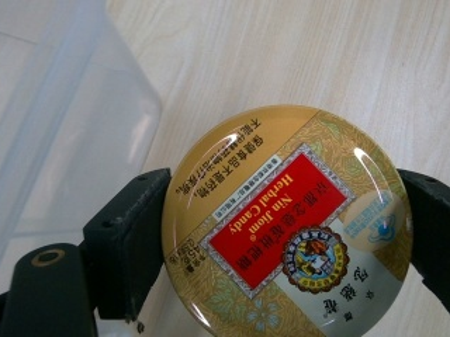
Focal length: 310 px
1. So how long's the red label, in millimetres? No need to be exact.
33 millimeters.
2. Please tell me the depth of the red label as seen from the camera. [millimetres] No need to be exact.
79 millimeters.
3. For my lab report, what is the width of the red label, in millimetres? No need to be exact.
13 millimeters.
4. what depth is the round candy tin at
[millimetres] No need to be exact.
78 millimeters.
